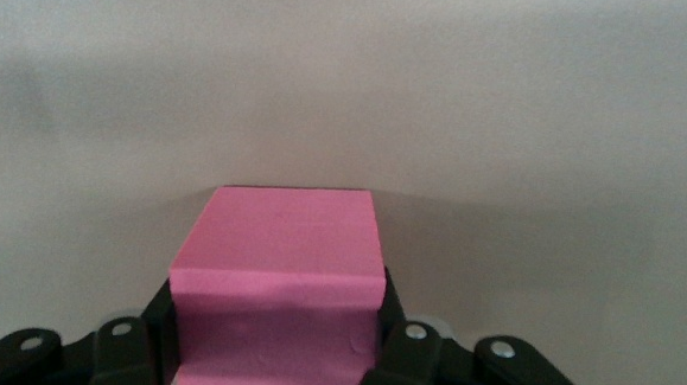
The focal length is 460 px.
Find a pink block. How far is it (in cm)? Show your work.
Location: (277, 270)
Edges: (173, 296), (382, 296)
Span in pixels = 382 - 173 = 209 px
Real span ≈ 5.9 cm
Depth = focal length · real span / span in pixels = 460 · 5.9 / 209 = 13.0 cm
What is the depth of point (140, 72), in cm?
16.6
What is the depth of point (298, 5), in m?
0.157
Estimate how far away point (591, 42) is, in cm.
15.8
